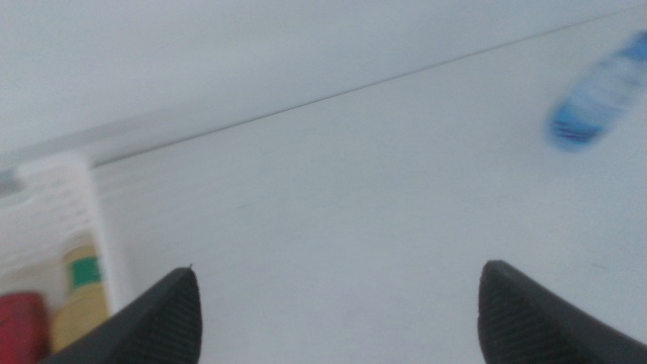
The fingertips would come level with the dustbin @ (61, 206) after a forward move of 28.8 cm.
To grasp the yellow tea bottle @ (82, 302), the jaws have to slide left.
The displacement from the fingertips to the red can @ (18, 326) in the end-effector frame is 26.0 cm left, 18.3 cm down and 21.6 cm forward.
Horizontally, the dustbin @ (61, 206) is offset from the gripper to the left.
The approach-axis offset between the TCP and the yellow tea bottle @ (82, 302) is 24.3 cm.
